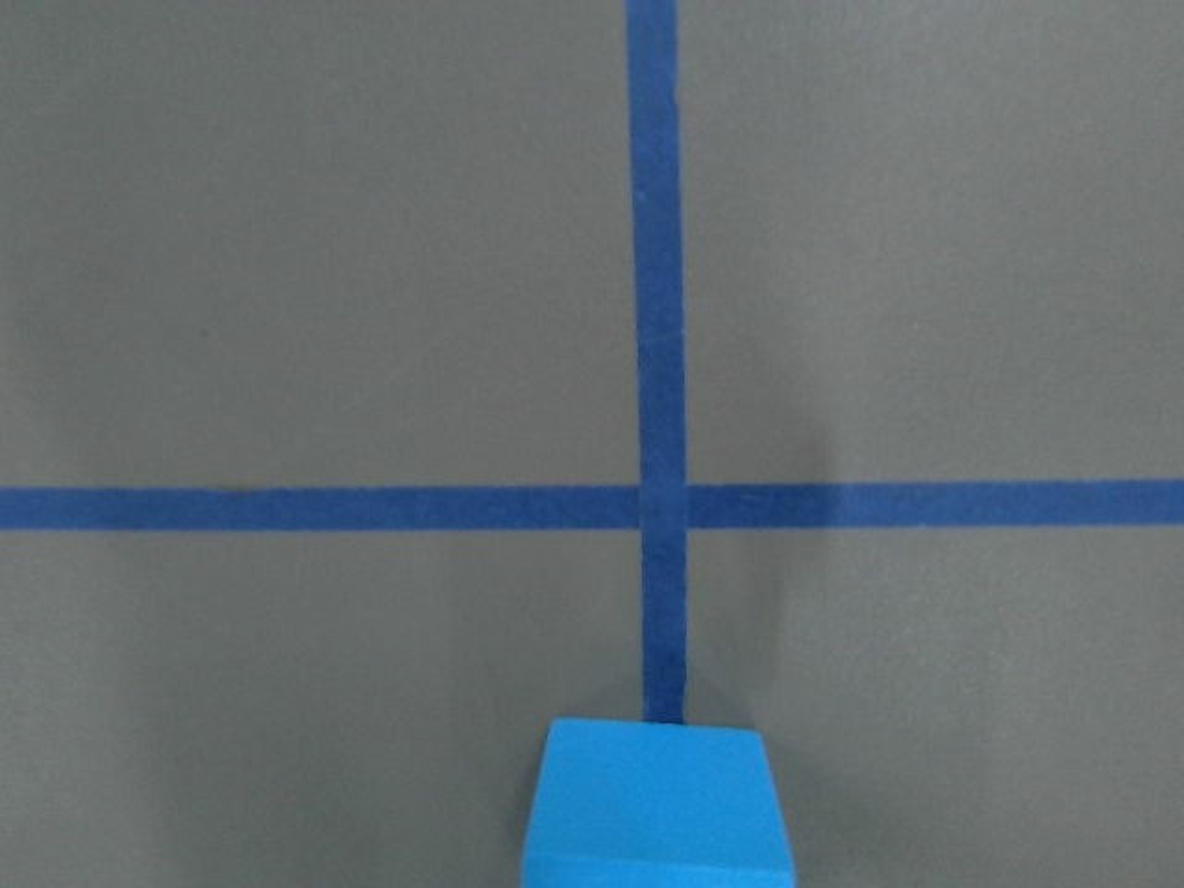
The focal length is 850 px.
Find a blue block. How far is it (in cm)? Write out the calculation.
Location: (655, 805)
Edges: (535, 803), (777, 803)
Apparent size = 777 − 535 = 242 px
Actual size ≈ 4.6 cm
Distance = focal length × actual size ÷ apparent size = 850 × 4.6 ÷ 242 = 16.2 cm
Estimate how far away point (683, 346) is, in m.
0.18
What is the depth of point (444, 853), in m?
0.20
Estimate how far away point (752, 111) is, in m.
0.17
